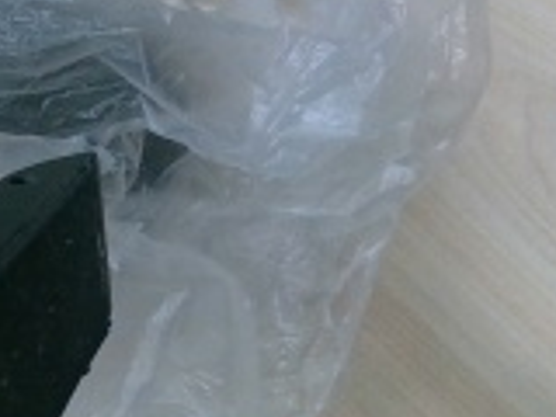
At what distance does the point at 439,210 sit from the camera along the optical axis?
211 millimetres

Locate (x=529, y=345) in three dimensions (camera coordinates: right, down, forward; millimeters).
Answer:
(67, 36, 199)

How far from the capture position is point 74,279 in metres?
0.089

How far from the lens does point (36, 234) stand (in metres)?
0.079

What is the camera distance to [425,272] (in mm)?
207

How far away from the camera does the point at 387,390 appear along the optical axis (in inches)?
7.88

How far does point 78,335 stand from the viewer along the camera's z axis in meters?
0.091

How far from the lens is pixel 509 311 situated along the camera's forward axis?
7.94 inches

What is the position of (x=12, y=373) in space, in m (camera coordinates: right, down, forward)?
(-0.025, 0.016, 0.076)

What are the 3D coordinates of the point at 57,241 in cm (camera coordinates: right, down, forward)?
(-2.4, 0.3, 8.4)

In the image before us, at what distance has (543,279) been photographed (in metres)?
0.203

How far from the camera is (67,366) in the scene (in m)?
0.089
